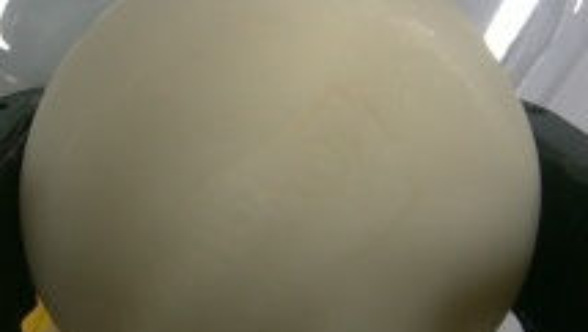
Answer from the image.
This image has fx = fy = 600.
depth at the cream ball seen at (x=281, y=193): 7.1 centimeters
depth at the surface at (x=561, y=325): 8.1 centimeters
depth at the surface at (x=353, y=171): 7.1 centimeters
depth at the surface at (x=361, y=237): 7.4 centimeters
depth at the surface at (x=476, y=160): 7.5 centimeters
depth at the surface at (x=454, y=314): 8.0 centimeters
